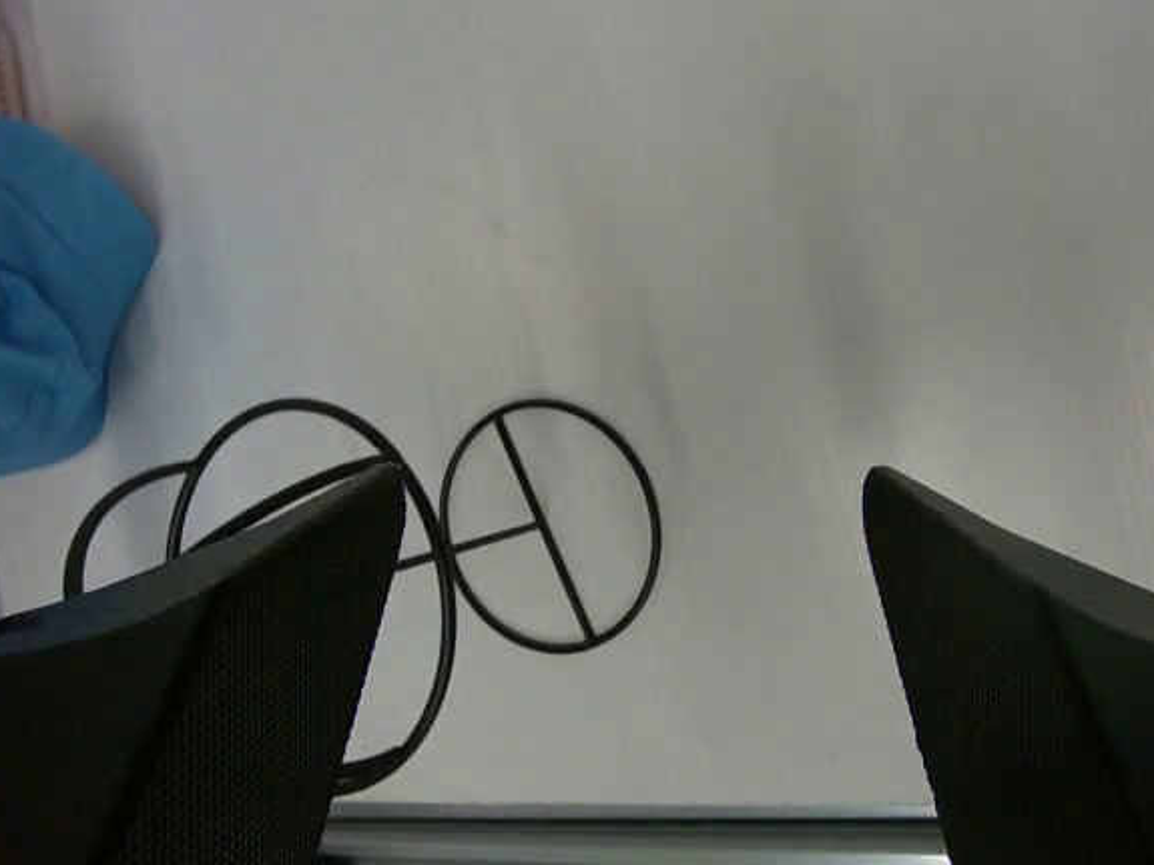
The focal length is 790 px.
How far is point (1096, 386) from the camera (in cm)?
32.9
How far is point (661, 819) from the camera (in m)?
0.43
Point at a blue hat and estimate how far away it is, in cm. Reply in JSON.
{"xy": [73, 243], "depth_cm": 52.0}
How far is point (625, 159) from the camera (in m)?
0.41
